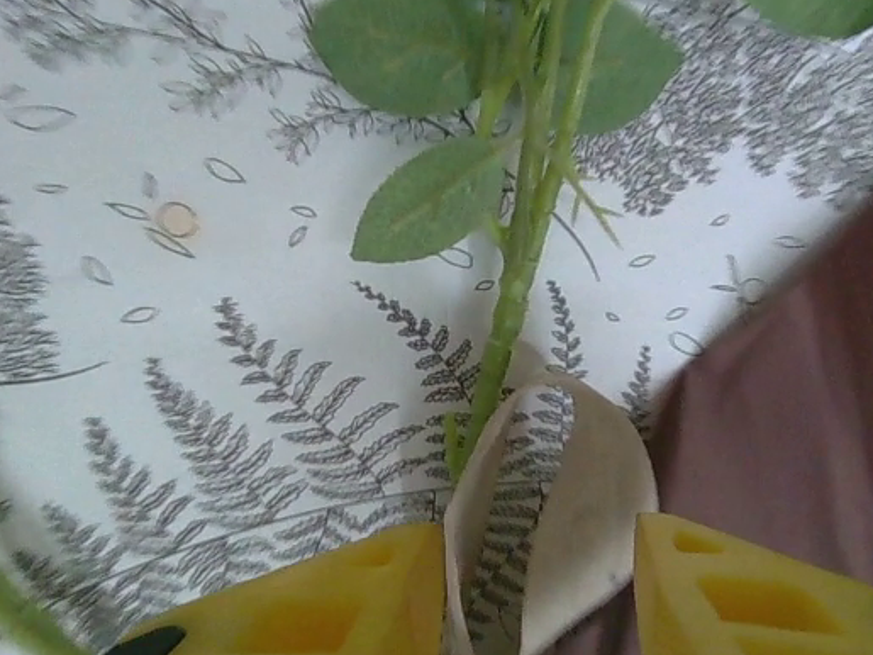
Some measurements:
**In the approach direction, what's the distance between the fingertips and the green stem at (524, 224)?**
around 0.060 metres

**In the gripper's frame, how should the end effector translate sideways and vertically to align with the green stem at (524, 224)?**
0.001 metres to the left, 0.028 metres up

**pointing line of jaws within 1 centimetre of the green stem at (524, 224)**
no

